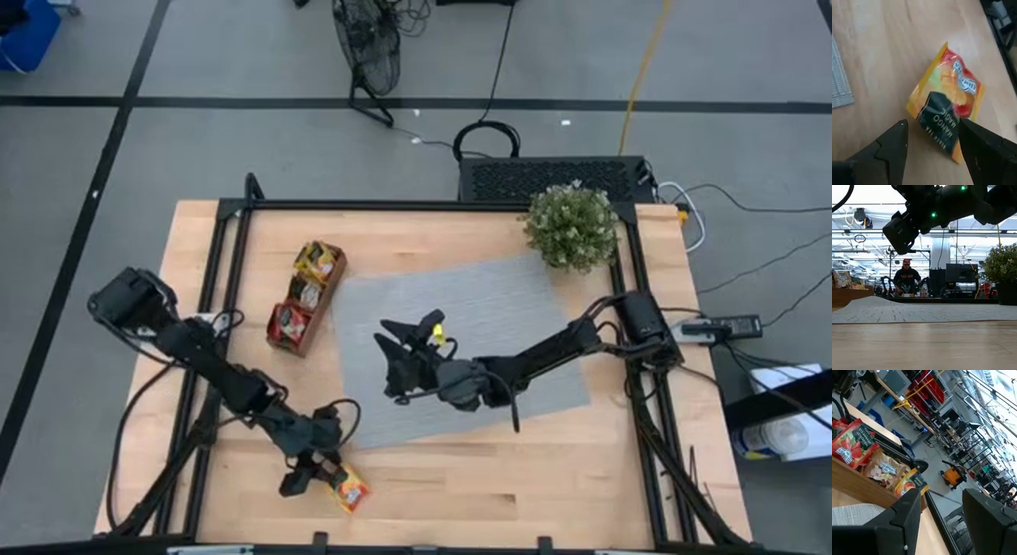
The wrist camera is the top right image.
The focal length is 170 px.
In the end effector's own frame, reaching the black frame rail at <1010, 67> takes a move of 9.5 centimetres to the right, 2.1 centimetres up and 9.0 centimetres forward.
